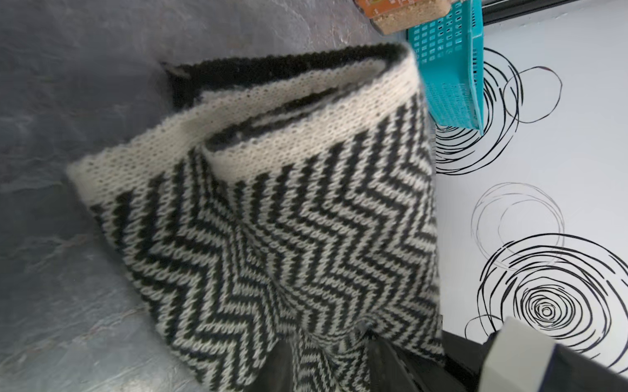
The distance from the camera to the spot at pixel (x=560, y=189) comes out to 59.6cm.
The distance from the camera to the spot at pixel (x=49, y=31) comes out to 10.4cm.
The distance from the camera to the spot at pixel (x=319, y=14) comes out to 24.7cm.
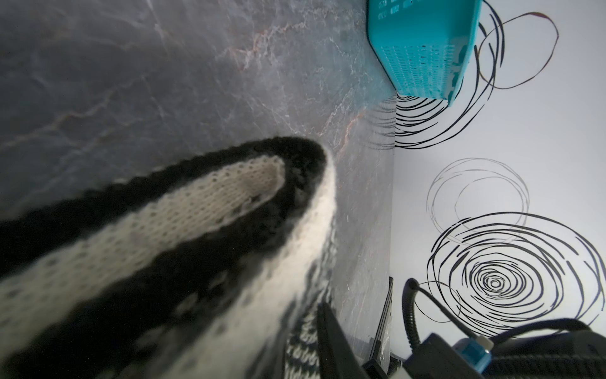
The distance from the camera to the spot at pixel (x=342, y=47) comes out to 19.3cm.
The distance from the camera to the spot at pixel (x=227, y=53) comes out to 8.9cm.
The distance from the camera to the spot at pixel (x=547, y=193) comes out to 43.2cm.
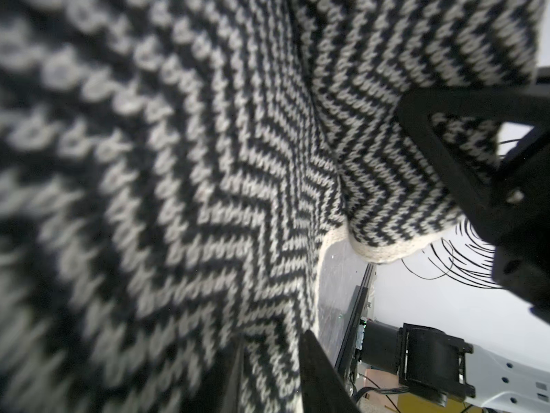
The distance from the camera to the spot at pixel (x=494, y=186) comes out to 10.7cm.
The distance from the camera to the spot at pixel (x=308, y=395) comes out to 7.5cm.
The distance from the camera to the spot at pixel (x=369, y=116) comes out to 10.9cm.
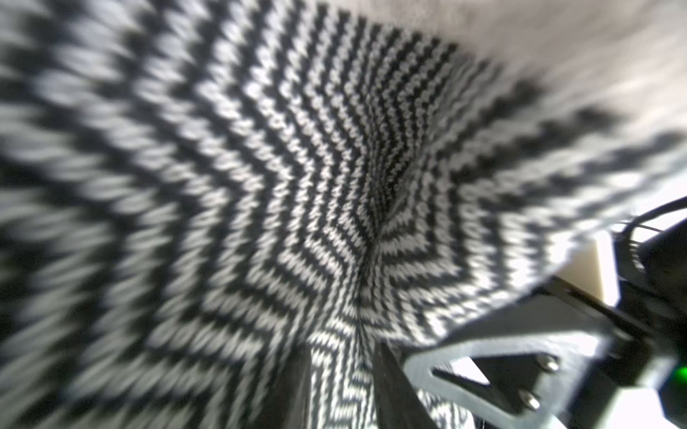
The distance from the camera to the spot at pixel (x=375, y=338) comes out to 11.4cm.
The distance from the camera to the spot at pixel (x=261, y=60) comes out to 6.0cm.
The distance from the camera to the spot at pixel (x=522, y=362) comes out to 11.5cm.
